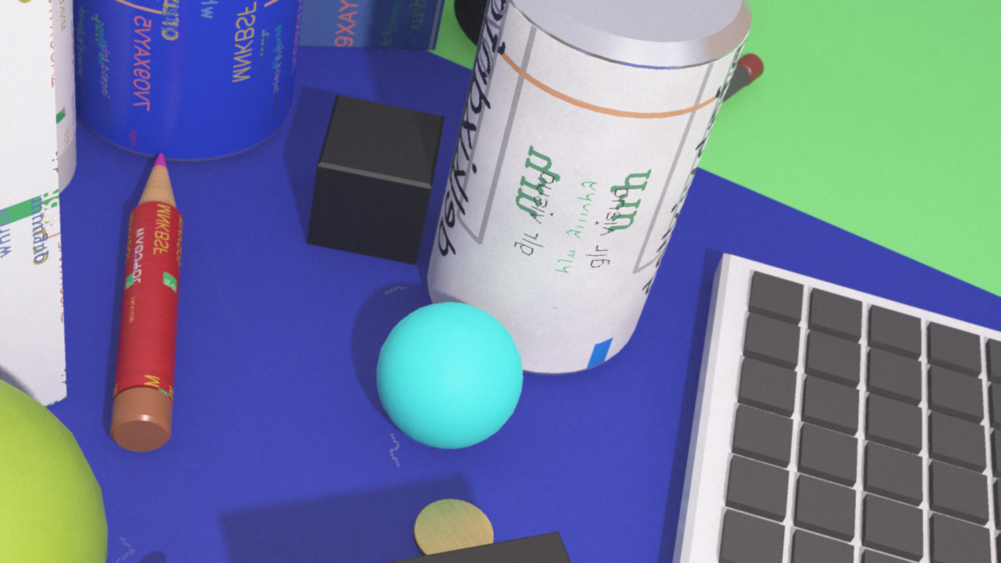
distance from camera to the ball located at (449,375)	36.9 centimetres
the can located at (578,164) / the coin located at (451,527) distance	10.1 centimetres
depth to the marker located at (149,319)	38.8 centimetres
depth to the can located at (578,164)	35.9 centimetres
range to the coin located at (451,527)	37.6 centimetres
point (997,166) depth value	54.1 centimetres
